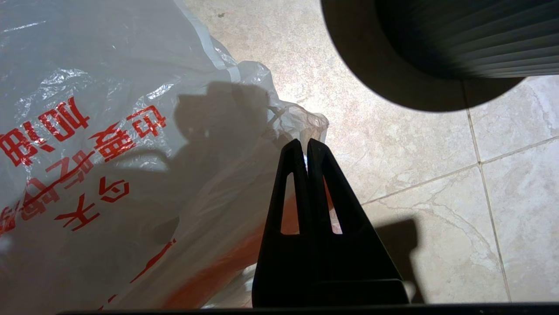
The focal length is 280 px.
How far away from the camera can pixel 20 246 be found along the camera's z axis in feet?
0.570

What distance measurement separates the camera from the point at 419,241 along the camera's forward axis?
13.63 inches

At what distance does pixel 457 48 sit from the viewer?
9.61 inches

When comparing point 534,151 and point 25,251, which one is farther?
point 534,151

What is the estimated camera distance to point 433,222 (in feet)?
1.124

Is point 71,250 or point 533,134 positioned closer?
point 71,250

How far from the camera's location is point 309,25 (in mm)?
300

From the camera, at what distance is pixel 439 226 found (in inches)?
13.53

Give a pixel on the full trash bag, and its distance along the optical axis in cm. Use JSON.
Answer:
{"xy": [108, 131], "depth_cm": 19.0}

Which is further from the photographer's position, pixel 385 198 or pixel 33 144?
pixel 385 198

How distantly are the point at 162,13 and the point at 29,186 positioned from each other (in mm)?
145

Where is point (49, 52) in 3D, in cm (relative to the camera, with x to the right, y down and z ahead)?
(-13.7, -6.4, 17.1)

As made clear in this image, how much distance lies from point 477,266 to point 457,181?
118 millimetres

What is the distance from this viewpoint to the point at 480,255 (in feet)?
1.155

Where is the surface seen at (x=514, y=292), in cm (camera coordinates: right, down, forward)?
(30.4, 17.2, 36.2)

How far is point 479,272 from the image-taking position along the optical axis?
0.356 metres

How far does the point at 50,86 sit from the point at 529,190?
475mm

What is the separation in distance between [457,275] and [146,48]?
420 millimetres
